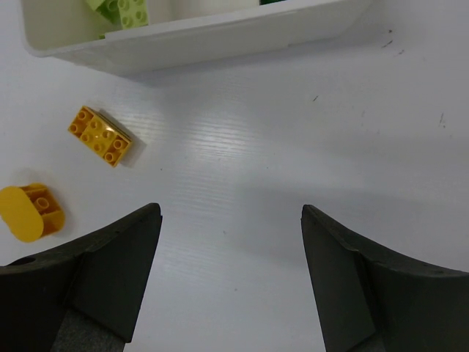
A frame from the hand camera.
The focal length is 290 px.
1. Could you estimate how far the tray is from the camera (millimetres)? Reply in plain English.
The estimated depth of the tray from the camera is 212mm.
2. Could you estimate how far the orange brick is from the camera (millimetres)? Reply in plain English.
The estimated depth of the orange brick from the camera is 287mm.
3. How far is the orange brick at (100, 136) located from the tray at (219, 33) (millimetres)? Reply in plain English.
From the orange brick to the tray it is 160mm.
